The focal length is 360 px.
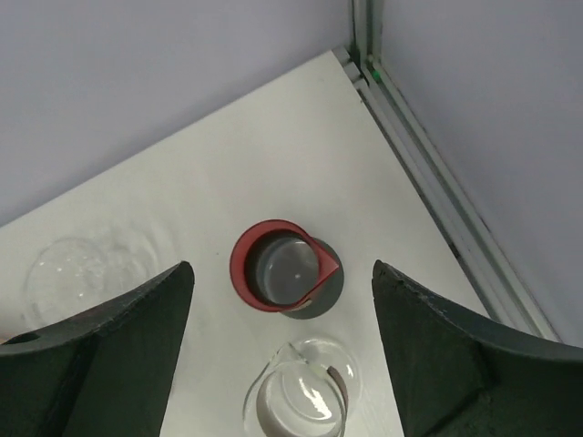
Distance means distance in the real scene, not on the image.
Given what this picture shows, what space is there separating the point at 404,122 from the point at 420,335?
1.262 ft

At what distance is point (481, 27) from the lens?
246 millimetres

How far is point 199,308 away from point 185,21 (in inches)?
11.90

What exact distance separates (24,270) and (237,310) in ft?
1.023

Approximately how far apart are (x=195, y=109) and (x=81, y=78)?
13.4 cm

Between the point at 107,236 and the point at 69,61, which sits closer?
the point at 69,61

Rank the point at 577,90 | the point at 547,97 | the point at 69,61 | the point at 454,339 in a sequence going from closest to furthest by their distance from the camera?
the point at 454,339 → the point at 577,90 → the point at 547,97 → the point at 69,61

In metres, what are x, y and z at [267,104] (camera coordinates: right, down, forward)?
(-0.031, -0.151, 0.458)

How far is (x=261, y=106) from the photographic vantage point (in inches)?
18.06

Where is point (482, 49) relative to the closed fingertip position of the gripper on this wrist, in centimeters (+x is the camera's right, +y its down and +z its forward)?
(14.2, -14.5, 10.6)

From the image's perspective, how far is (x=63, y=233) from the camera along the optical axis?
0.478 m

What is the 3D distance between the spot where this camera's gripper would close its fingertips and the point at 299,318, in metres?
0.253

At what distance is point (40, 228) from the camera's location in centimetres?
48.8

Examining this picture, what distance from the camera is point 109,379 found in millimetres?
77

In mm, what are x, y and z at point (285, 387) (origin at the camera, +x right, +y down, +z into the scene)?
(-4, 125, 268)

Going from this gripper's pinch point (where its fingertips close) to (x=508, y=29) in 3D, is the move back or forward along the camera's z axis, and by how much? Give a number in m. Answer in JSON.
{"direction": "forward", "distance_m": 0.073}

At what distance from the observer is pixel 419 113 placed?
0.413 metres

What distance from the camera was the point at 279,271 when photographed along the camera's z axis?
40.3 centimetres

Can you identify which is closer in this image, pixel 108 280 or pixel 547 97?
pixel 547 97

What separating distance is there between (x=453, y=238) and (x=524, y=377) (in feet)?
1.190

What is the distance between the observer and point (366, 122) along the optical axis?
0.425 m

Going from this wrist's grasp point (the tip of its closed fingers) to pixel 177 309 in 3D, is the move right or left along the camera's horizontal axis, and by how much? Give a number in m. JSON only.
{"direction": "left", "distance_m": 0.036}

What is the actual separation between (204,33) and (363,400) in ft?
1.323

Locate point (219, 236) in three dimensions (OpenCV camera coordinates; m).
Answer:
(-0.087, 0.018, 0.430)

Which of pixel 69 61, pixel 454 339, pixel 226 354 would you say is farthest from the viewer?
pixel 226 354

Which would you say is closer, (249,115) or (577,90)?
(577,90)

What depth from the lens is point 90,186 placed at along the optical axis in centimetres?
48.7
